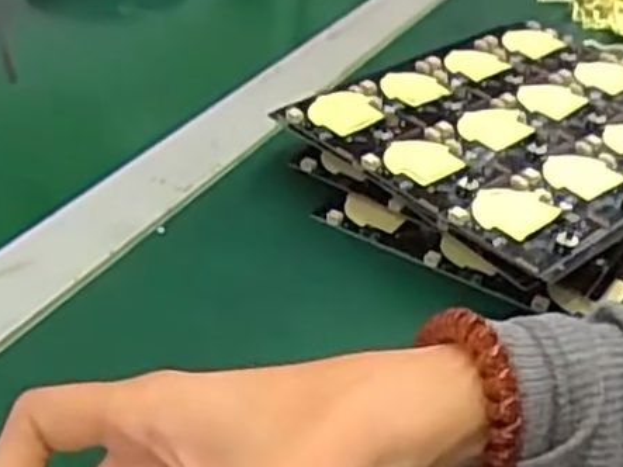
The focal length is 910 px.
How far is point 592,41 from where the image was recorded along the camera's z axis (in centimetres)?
59.3

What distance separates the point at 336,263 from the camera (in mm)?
395

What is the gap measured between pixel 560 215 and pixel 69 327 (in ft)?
0.638

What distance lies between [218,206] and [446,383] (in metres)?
0.207

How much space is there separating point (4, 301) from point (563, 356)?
224mm

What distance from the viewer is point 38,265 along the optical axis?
377mm

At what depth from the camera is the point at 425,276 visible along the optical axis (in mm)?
390

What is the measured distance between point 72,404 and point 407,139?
8.26 inches

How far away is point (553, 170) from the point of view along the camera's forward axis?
1.278ft

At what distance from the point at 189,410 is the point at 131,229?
0.187 metres

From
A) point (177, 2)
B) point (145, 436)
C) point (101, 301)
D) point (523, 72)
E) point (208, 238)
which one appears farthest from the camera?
point (177, 2)

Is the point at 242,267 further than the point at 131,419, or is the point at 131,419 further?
the point at 242,267

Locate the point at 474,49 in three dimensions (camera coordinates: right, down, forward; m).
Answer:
(0.088, -0.099, 0.484)

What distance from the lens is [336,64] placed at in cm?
56.2

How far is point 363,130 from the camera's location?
41.3 centimetres

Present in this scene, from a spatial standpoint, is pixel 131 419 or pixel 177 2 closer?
pixel 131 419

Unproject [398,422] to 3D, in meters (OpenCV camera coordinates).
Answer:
(0.022, 0.047, 0.225)

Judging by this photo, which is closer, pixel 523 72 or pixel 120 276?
pixel 120 276

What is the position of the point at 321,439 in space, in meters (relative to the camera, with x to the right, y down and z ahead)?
(0.002, 0.050, 0.221)

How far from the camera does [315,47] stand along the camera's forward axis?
56.1cm

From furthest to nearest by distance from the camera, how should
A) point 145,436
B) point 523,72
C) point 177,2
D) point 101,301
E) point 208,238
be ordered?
point 177,2 → point 523,72 → point 208,238 → point 101,301 → point 145,436

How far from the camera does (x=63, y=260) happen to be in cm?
38.1

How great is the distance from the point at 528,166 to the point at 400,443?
19.6 centimetres
